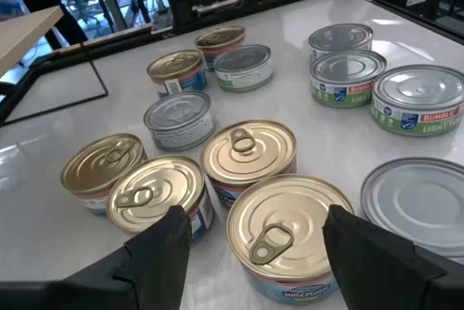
### To move the silver tin at 427,199 toward the middle of the image, do I slide it right or left? Return JSON.
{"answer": "left"}

### Splitting the image down the middle and listing items per half, on which half's list, left or right, does the silver tin at 427,199 not appear? Return JSON.
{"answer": "left"}

